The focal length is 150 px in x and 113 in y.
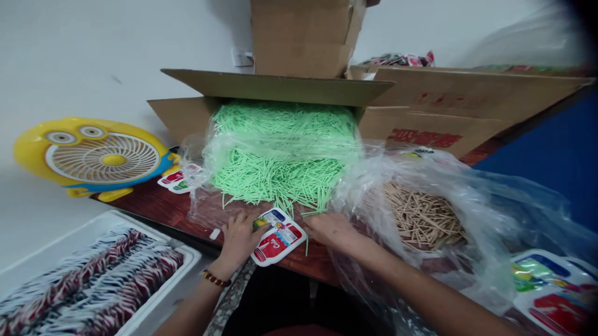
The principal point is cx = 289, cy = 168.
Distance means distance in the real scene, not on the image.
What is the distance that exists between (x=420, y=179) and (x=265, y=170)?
0.475 m

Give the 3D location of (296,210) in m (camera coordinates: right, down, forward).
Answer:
(0.021, 0.163, 0.433)

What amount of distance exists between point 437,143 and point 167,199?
103.9cm

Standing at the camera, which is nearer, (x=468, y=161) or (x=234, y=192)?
(x=234, y=192)

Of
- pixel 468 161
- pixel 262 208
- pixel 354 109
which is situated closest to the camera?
pixel 262 208

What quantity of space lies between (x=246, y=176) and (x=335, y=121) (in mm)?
408

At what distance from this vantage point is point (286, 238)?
35.4 centimetres

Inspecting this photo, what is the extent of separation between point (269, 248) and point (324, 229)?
0.158 meters

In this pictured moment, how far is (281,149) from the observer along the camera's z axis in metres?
0.488

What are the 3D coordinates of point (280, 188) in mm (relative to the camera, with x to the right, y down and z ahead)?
(-29, 82, 469)

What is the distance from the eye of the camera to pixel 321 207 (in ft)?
1.434

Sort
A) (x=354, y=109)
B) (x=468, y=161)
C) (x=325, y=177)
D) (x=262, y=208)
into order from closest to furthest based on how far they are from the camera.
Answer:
(x=262, y=208) < (x=325, y=177) < (x=354, y=109) < (x=468, y=161)

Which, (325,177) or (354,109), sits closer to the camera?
(325,177)

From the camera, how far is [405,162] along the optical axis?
0.484m

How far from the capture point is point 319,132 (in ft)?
1.693

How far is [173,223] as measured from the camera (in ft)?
1.305

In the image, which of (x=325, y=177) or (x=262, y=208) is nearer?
(x=262, y=208)

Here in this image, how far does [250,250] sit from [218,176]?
308mm

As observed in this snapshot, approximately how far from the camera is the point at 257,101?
0.546 metres

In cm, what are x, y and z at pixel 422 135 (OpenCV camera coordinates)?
(51.7, -17.4, 56.8)

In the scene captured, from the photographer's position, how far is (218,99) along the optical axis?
0.495m

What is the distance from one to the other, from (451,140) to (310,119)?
22.59 inches

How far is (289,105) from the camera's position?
0.555m
